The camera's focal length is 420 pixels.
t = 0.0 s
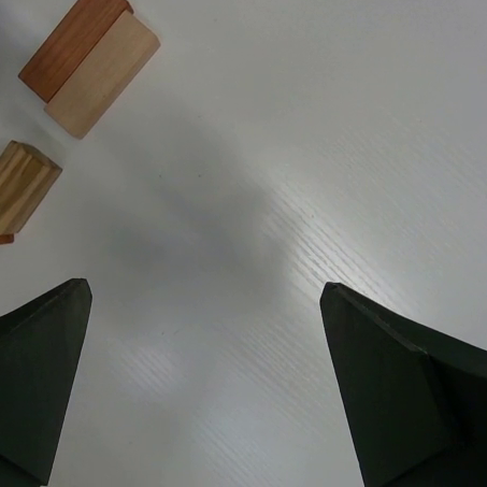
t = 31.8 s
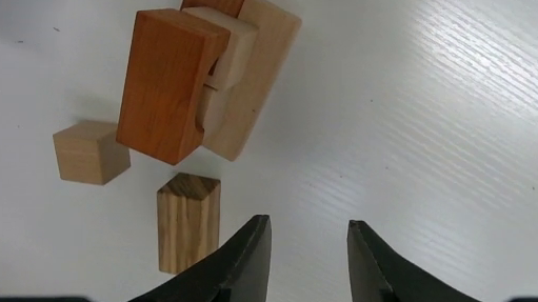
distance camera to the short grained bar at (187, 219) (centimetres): 24.7
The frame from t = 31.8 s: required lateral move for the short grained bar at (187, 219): left
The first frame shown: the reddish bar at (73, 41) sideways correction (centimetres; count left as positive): +8.9
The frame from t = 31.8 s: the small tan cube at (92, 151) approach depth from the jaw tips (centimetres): 8.4
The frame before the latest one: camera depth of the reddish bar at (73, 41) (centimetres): 28.8
